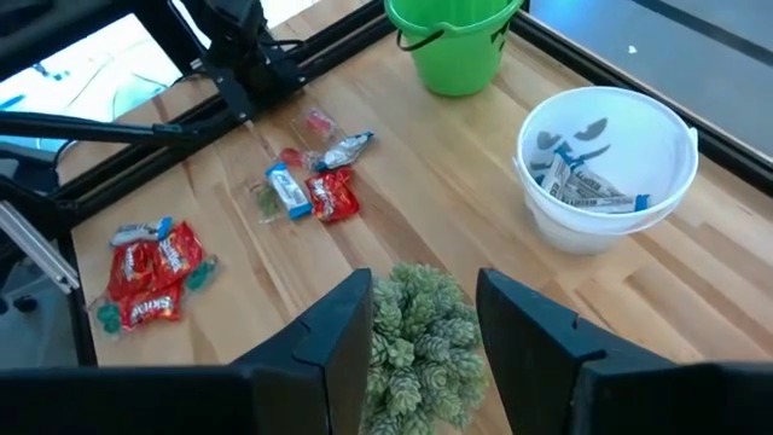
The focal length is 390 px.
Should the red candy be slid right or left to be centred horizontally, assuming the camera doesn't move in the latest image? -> right
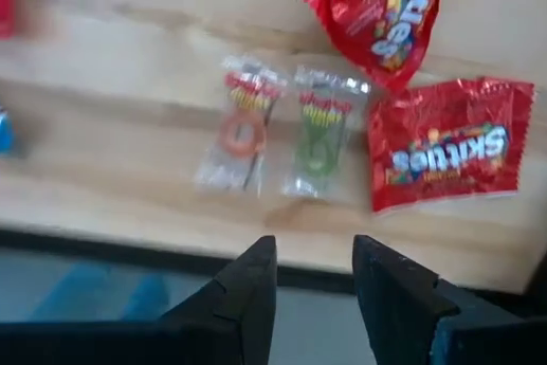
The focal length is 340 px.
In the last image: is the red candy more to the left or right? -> right
